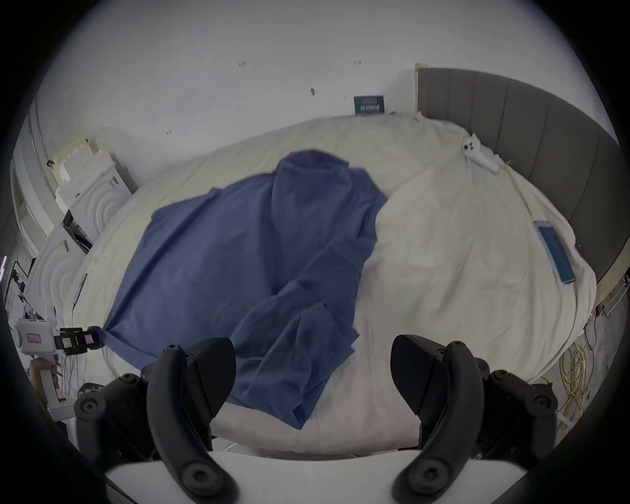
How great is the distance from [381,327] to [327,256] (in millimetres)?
107

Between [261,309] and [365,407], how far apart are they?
0.15 meters

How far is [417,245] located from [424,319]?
106mm

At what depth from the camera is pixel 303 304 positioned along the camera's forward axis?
8.01 inches

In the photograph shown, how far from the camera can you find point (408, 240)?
244 mm

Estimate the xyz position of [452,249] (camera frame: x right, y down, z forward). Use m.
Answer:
(0.194, -0.004, 0.219)

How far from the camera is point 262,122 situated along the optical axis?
2.914 ft

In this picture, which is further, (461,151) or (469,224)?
(461,151)

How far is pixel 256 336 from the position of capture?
7.42 inches

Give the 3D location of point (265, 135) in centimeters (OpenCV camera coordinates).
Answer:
(-25.6, -60.1, 81.4)

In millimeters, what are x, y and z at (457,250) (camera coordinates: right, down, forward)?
(202, -2, 215)

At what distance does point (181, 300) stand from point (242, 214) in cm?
19.7

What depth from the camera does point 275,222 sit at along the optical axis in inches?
12.05

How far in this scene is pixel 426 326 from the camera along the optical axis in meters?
0.17

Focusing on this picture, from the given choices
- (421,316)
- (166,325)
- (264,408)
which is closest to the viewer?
(264,408)

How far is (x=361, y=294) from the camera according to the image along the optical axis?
0.21 m

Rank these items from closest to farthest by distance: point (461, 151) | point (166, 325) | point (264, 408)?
1. point (264, 408)
2. point (166, 325)
3. point (461, 151)

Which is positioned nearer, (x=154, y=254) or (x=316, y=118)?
(x=154, y=254)

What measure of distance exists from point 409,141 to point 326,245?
466 millimetres

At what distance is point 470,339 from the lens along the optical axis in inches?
5.73

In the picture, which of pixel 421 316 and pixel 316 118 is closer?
pixel 421 316

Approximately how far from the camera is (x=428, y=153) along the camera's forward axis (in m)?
0.39

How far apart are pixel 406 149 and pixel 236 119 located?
97.2 cm
